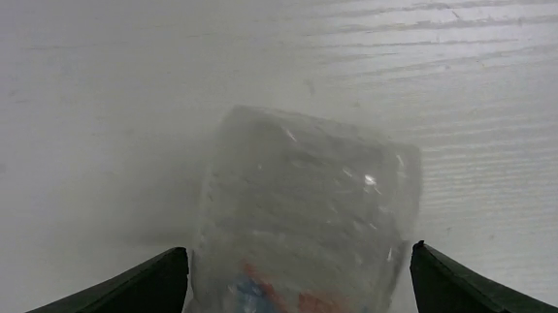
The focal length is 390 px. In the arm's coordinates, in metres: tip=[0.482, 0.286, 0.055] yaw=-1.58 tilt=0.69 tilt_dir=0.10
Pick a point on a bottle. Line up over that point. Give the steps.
Bottle: pixel (309, 205)
Going straight down, the gripper lands at: (299, 253)
Gap right in the picture ≈ 0.004 m
Gap up in the picture ≈ 0.019 m
Picture right, in the arm's axes = (cos(yaw), sin(yaw)) = (cos(-1.58), sin(-1.58)) = (-0.009, -1.000)
Picture up, in the arm's axes = (-sin(yaw), cos(yaw)) = (1.000, -0.009)
Move = gap right × picture right + gap up × picture up = 0.004 × (-0.009, -1.000) + 0.019 × (1.000, -0.009) = (0.019, -0.004) m
New position = tip + move = (0.482, 0.286) + (0.019, -0.004) = (0.501, 0.282) m
Length of the move = √(0.019² + (-0.004)²) = 0.019 m
Already lined up (within 0.02 m)? 0.019 < 0.02, so yes
